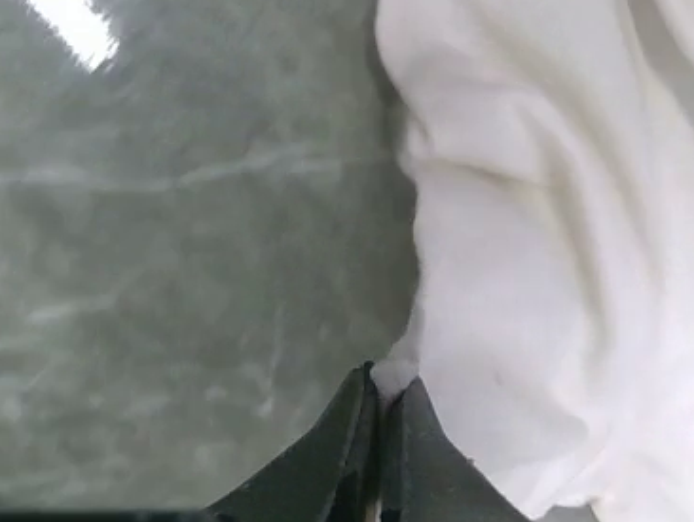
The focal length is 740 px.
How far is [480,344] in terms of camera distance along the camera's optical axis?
0.24 meters

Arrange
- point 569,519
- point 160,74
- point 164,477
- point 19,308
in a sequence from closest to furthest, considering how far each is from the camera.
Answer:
point 160,74, point 19,308, point 164,477, point 569,519

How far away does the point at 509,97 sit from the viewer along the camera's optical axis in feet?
0.72

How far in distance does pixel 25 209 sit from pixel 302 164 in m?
0.08

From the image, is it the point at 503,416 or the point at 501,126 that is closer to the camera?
the point at 501,126

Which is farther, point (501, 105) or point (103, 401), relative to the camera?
point (103, 401)

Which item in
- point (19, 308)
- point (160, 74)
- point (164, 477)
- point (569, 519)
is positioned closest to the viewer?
point (160, 74)

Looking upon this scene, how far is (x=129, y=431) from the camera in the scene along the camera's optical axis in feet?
0.88

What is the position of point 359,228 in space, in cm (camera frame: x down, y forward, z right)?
(-1.0, 24.2, 0.5)

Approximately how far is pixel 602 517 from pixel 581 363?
0.303ft

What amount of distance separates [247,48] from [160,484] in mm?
162

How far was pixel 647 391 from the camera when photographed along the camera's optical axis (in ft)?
0.90

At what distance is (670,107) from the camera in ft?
0.76

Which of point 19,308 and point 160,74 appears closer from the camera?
point 160,74

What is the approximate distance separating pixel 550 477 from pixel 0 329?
19.6 cm

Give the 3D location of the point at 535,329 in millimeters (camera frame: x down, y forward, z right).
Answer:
(23, 247, 64)

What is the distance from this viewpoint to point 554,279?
244 millimetres

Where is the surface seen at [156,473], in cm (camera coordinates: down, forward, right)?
(7.8, 27.6, -6.9)

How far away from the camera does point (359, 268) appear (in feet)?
0.82

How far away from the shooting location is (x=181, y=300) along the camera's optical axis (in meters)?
0.25

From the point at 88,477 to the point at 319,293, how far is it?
0.11 metres

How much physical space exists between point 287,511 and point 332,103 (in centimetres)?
16.2

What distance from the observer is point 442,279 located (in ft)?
0.78
